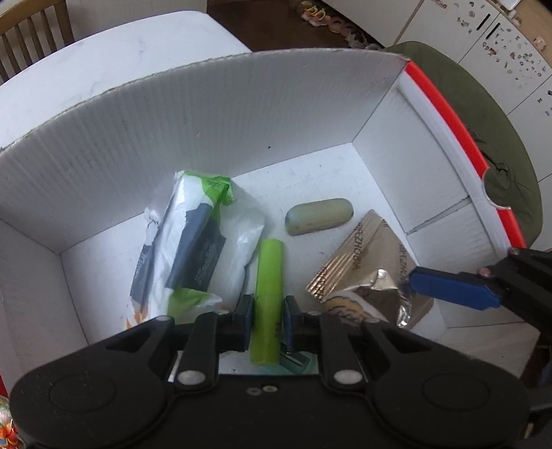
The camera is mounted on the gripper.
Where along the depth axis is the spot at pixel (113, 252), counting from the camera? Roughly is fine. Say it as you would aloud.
sixteen centimetres

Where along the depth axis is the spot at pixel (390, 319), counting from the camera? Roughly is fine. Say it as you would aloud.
fourteen centimetres

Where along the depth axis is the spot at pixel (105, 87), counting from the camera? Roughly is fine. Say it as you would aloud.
twenty-one centimetres

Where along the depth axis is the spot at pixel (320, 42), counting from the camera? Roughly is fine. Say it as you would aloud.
one hundred fifty-eight centimetres

